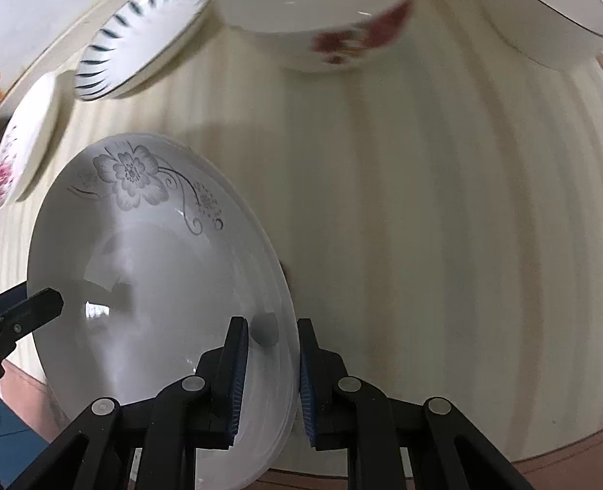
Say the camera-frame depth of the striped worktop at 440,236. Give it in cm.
The depth of the striped worktop at 440,236 is 13.8 centimeters.
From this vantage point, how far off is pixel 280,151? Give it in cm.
The camera is separated from pixel 280,151 by 16.6 centimeters.
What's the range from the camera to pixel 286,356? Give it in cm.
Pixel 286,356 is at a depth of 9.9 centimeters.
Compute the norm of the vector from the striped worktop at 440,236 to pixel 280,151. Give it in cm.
The direct distance between the striped worktop at 440,236 and pixel 280,151 works out to 9.9 centimeters.
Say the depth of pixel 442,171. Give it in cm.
Relative to the camera, pixel 442,171 sits at a depth of 14.2 centimeters.
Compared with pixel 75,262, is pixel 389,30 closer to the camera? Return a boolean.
True
